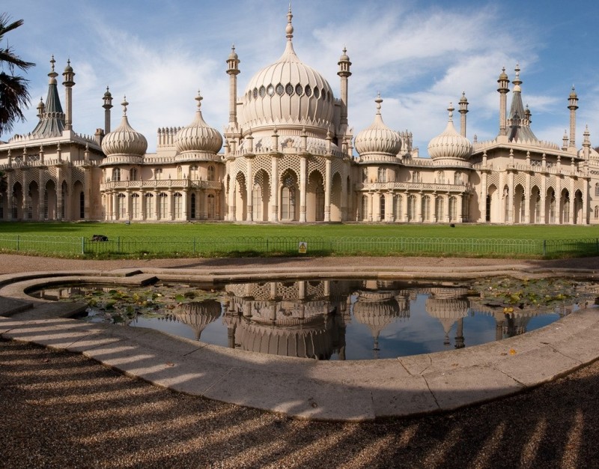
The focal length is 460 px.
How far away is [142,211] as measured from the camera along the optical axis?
152 feet

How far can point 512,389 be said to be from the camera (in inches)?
167

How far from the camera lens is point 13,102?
1186cm

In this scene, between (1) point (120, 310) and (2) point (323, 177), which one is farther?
(2) point (323, 177)

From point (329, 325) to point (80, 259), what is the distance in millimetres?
10591

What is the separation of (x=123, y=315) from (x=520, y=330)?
6.52 m

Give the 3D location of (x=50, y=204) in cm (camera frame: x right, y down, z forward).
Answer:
(-2906, -345, 5316)

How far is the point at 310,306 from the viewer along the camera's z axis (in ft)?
29.0

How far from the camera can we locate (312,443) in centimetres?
335

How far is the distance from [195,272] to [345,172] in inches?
1311

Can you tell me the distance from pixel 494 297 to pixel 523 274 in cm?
330

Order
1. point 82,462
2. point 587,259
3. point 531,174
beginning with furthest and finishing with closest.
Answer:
1. point 531,174
2. point 587,259
3. point 82,462

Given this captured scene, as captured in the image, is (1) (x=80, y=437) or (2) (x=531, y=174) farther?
(2) (x=531, y=174)

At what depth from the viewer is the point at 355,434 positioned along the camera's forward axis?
3.50 m

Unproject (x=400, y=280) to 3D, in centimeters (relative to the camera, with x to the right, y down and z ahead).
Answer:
(259, 118, 1170)

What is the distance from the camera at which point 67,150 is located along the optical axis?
2135 inches

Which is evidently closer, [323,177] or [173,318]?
[173,318]

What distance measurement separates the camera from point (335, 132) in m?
48.6

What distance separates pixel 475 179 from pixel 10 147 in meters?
57.4

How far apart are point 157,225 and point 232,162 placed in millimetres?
10346

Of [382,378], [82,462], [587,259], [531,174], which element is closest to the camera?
[82,462]

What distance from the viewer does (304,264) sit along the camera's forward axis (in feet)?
44.4

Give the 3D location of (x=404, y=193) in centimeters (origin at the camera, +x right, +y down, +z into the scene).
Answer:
(1034, -401, 4478)
